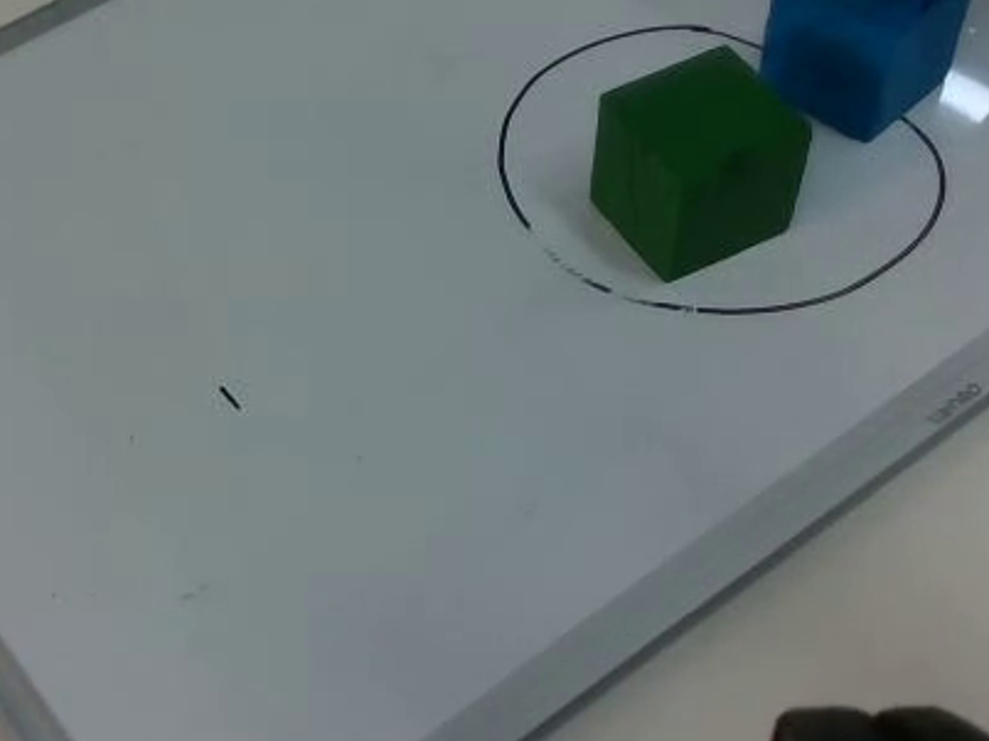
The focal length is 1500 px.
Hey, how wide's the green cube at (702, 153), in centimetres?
About 7.3 centimetres
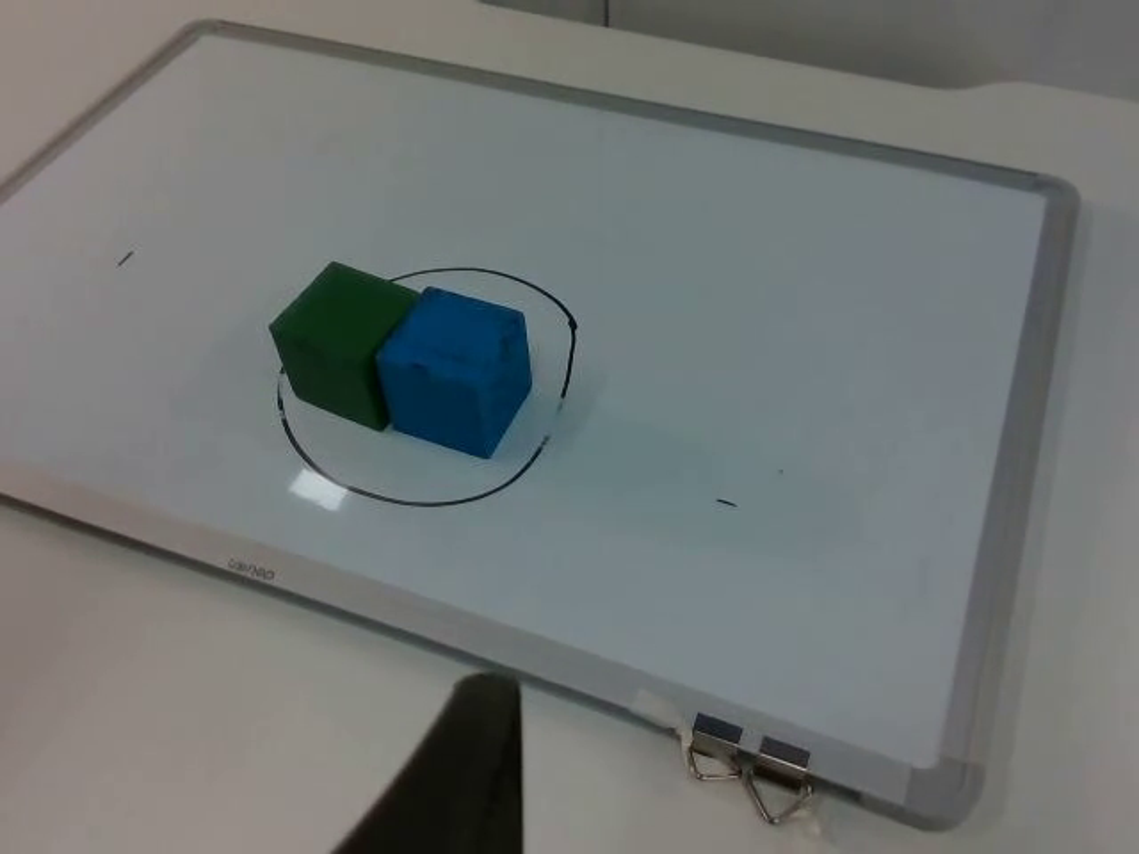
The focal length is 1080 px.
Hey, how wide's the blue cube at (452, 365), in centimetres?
About 7.1 centimetres
